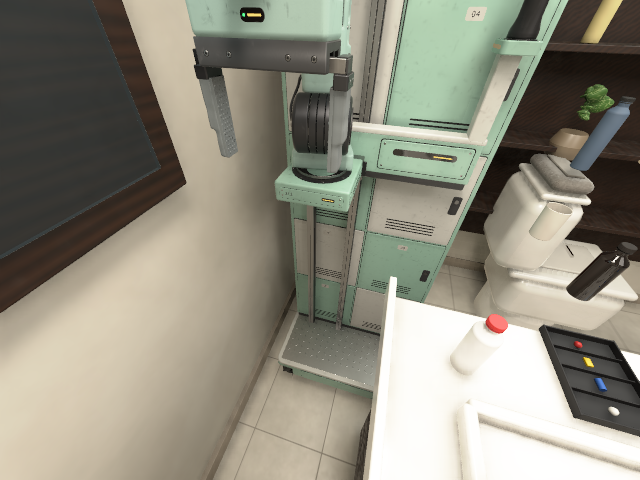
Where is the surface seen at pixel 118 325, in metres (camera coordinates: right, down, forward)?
(-0.381, 0.161, 0.482)

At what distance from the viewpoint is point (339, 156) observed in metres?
0.248

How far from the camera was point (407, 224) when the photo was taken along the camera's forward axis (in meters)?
0.812

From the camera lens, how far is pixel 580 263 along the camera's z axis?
1.181m

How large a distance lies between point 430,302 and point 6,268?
1739 millimetres

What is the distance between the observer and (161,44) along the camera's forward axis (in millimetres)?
454

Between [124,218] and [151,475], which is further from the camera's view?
[151,475]

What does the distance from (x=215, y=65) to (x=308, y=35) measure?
0.084 metres

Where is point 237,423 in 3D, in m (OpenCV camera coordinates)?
(-0.360, 0.800, 1.111)

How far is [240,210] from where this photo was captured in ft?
2.703

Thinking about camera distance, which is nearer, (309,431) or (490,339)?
(490,339)

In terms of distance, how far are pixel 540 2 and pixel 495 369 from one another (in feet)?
1.974

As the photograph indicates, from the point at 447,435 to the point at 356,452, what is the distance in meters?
0.884

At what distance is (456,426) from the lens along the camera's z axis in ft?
1.289

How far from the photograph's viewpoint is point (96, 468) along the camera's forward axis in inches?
19.56

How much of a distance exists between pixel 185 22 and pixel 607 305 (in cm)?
178.7

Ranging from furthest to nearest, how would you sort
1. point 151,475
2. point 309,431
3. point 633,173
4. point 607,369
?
point 633,173 → point 309,431 → point 151,475 → point 607,369

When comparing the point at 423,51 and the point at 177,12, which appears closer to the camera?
the point at 177,12

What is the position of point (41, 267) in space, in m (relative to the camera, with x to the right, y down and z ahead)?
(-0.351, 0.035, 0.322)

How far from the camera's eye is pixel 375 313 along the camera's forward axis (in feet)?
3.763

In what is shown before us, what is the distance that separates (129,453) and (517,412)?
77.8 centimetres

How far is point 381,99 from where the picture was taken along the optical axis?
0.615 m

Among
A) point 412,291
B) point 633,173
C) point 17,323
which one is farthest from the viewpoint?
point 633,173
